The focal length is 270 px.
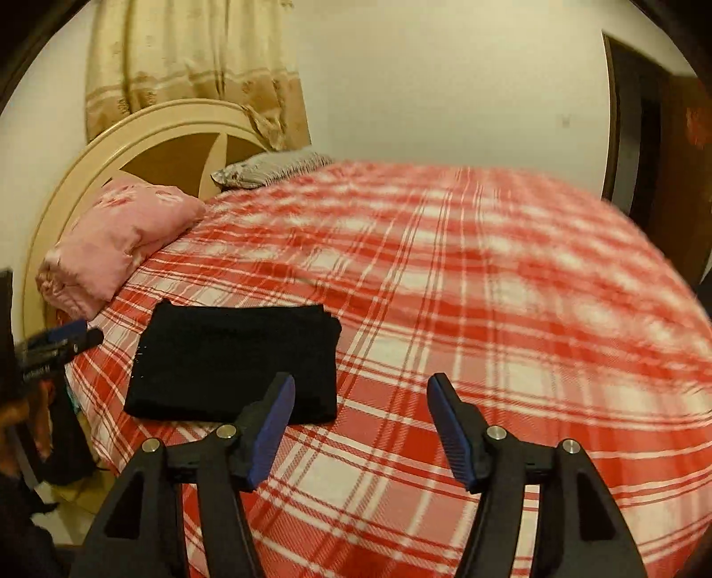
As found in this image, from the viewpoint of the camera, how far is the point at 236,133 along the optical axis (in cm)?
114.9

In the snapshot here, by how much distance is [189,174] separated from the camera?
0.99 metres

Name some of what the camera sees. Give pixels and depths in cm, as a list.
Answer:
- bed (490, 289): 39.6 cm

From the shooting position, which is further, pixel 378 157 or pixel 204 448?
pixel 378 157

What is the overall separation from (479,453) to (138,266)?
2.800 feet

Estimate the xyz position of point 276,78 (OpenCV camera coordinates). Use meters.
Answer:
(-0.522, -1.436, 1.210)

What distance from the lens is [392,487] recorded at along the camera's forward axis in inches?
7.69

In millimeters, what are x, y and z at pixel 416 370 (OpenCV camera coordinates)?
(64, 72, 296)

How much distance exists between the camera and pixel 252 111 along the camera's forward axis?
116.8 centimetres

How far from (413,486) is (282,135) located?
1.84 metres

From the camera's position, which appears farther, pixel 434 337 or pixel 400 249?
pixel 400 249

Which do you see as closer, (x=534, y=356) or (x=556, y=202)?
(x=534, y=356)

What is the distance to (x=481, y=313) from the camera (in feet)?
1.17

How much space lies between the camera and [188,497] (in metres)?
0.19

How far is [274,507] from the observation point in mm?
185

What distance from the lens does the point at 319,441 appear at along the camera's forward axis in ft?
0.78

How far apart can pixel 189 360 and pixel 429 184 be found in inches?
37.07

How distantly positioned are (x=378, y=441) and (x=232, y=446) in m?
0.20
